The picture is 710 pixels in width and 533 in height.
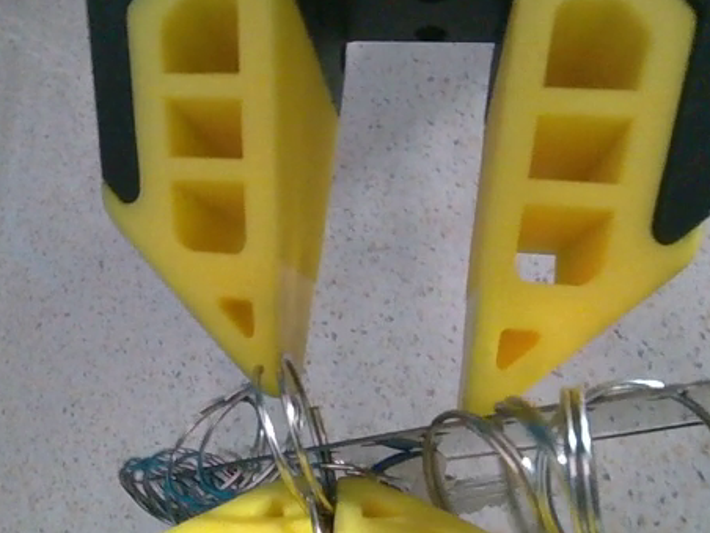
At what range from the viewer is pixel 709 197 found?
0.240ft

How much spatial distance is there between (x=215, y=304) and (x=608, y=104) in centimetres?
5.6

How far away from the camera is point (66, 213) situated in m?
0.48

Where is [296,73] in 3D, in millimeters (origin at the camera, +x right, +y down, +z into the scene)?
(-9, -28, 89)

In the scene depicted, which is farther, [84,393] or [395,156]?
[84,393]

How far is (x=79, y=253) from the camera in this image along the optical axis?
0.46 metres

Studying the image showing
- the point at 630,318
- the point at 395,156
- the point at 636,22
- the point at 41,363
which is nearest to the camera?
the point at 636,22

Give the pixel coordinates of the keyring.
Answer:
(574, 485)

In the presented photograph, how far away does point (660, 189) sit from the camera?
0.07m

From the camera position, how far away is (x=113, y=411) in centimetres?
40.1

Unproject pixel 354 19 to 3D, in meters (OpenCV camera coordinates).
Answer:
(0.000, -0.050, 0.126)

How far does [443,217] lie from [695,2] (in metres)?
0.27

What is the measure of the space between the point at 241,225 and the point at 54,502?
39.7 cm

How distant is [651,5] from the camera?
70 millimetres

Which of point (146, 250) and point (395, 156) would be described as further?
point (395, 156)

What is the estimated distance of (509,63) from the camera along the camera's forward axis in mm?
73

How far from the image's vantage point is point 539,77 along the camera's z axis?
72 mm

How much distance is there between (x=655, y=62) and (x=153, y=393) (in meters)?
0.38
